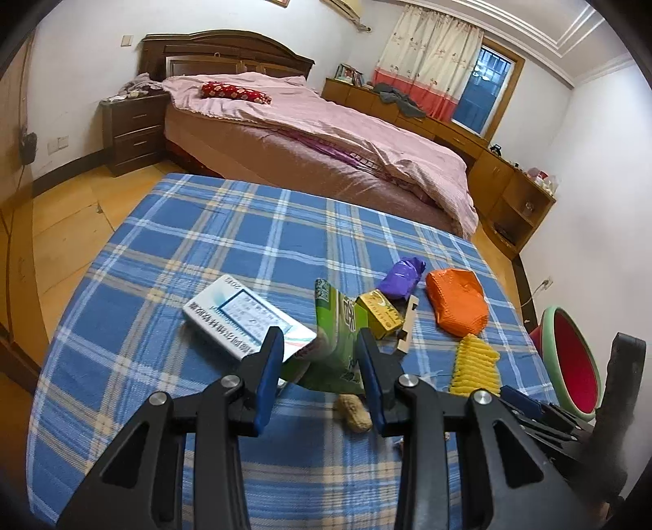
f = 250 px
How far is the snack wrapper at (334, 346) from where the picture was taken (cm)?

10 centimeters

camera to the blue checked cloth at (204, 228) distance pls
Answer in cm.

25 centimeters

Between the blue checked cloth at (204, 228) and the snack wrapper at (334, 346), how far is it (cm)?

21 centimeters

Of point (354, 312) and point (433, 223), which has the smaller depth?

point (354, 312)

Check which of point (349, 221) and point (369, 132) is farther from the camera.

point (369, 132)

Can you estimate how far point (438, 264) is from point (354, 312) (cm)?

25 centimeters

